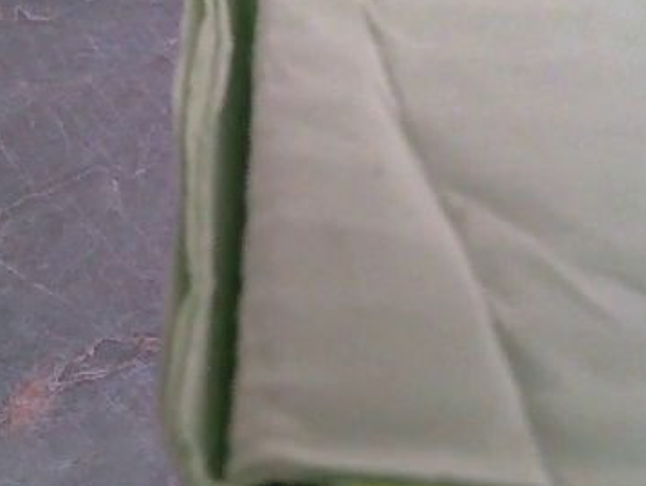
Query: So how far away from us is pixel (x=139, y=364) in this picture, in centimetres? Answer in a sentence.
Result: In this image, the depth of pixel (x=139, y=364) is roughly 23.0cm.
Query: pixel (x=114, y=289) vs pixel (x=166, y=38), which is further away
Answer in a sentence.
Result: As for pixel (x=114, y=289) and pixel (x=166, y=38), the farther away is pixel (x=166, y=38).
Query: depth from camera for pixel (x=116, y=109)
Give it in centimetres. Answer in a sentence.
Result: The depth of pixel (x=116, y=109) is 26.6cm.
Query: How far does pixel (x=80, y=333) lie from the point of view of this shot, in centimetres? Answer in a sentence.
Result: Seen from the camera, pixel (x=80, y=333) lies at a depth of 22.0cm.
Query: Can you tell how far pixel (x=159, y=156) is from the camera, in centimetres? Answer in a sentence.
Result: The estimated depth of pixel (x=159, y=156) from the camera is 27.1cm.
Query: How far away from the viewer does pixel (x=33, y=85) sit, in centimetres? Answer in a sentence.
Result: The distance from the camera to pixel (x=33, y=85) is 24.4cm.
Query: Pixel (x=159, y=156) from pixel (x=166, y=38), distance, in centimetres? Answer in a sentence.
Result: The 3D distance between pixel (x=159, y=156) and pixel (x=166, y=38) comes to 6.2cm.
